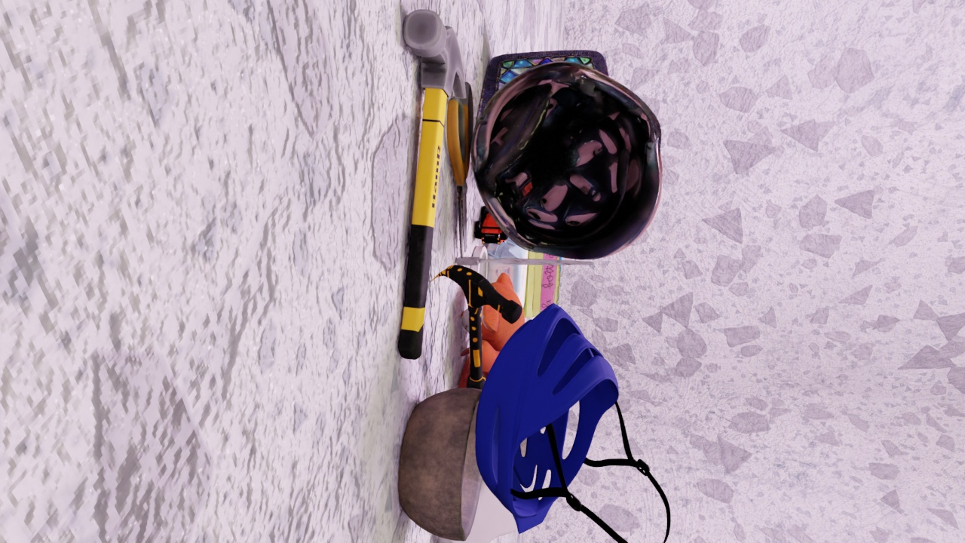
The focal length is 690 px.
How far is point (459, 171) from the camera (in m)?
0.851
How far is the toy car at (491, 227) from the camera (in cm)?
107.8
